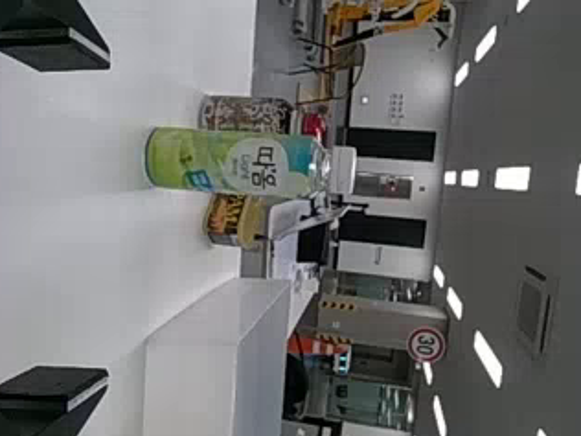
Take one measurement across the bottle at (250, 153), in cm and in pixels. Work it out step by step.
Physical size: about 5.1 cm
Edges: (248, 193), (252, 132)
Apparent size = sqrt((252 - 248)^2 + (193 - 132)^2) = 61 px
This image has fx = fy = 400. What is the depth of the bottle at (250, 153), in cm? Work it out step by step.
Distance = focal length * physical size / apparent size = 400 * 5.1 / 61 = 33.4 cm
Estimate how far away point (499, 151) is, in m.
5.607
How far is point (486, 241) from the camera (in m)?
5.776
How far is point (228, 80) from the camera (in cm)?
52.0
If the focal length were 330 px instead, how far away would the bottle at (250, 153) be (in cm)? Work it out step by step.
Distance = focal length * physical size / apparent size = 330 * 5.1 / 61 = 27.6 cm
